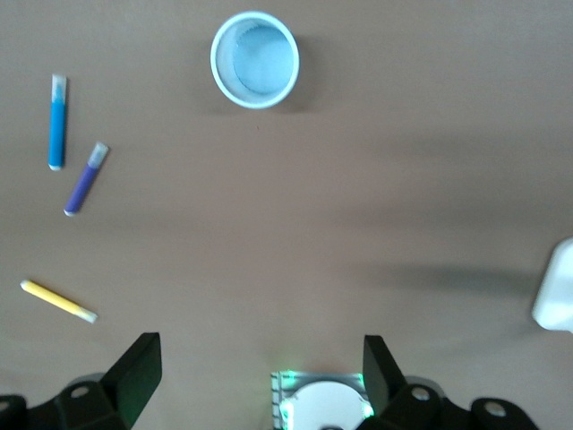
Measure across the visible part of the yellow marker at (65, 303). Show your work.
Physical span: about 13.9 cm
Edges: (22, 282), (96, 319)
Span in the image = sqrt((96 - 22)^2 + (319 - 282)^2) = 83 px
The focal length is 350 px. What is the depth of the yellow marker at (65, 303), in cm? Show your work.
Depth = focal length * physical span / span in the image = 350 * 13.9 / 83 = 58.6 cm
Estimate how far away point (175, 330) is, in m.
0.626
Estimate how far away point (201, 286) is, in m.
0.584
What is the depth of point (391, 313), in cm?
58.7
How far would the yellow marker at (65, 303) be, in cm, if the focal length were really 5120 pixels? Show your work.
Depth = focal length * physical span / span in the image = 5120 * 13.9 / 83 = 857.4 cm
